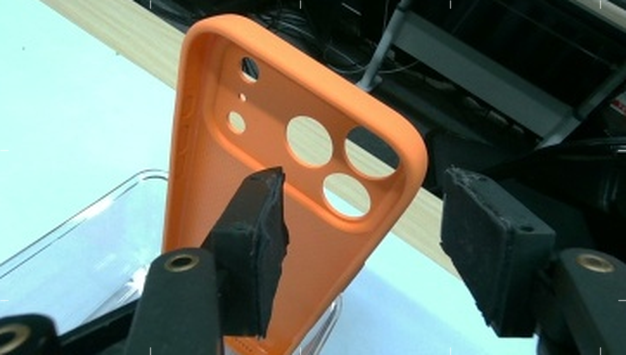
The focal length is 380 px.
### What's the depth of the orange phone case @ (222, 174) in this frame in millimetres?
135

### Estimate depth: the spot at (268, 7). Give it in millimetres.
1825

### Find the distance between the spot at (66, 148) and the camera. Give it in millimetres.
244

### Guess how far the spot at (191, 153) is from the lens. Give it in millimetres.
135

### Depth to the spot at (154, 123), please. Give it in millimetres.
280

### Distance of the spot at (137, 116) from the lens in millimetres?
279

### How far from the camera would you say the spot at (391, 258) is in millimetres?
264

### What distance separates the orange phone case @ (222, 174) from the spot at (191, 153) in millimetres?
13

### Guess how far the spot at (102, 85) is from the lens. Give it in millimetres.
289

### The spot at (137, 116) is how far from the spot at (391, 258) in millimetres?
210

